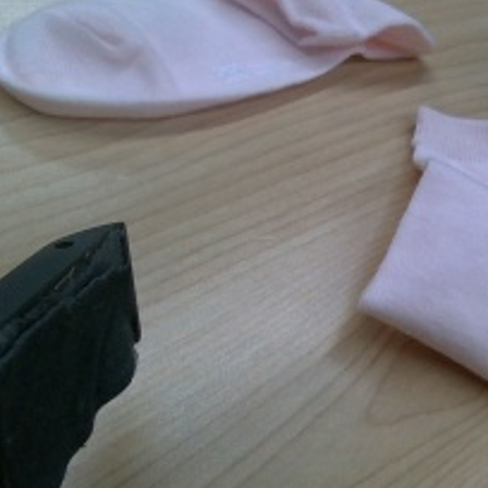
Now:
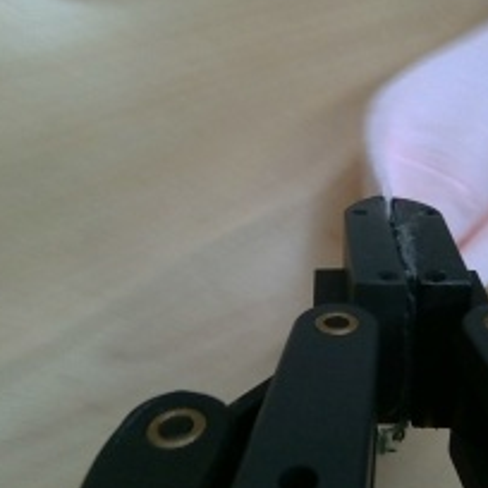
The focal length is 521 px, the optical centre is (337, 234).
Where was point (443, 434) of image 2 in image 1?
out of view
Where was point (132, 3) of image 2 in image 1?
[171, 183]
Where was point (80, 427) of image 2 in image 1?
out of view
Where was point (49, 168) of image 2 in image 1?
hidden
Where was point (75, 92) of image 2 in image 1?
hidden
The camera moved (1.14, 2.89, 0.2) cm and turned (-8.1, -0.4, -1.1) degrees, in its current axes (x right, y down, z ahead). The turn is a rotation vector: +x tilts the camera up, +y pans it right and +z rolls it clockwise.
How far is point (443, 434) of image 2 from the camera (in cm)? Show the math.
In image 1: out of view, so can't triangulate
Estimated depth ≈ 11.1 cm
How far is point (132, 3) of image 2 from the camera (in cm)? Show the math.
In image 1: (171, 183)
Lens distortion: small
With the camera's turn undone = (171, 183) rotated by (8.1, 0.4, 1.1) degrees = (173, 104)
Parallax in y = 104 − 3 = 101 px
Pixels from centre = 104 − 234 = -130 px
Depth = (focal length × move down − pixels from centre × move ahead) / parallax = (521 × 2.89 − (-130) × 0.2) / 101 = (1505.69 − (-26)) / 101 = 1531.69 / 101 = 15.2 cm
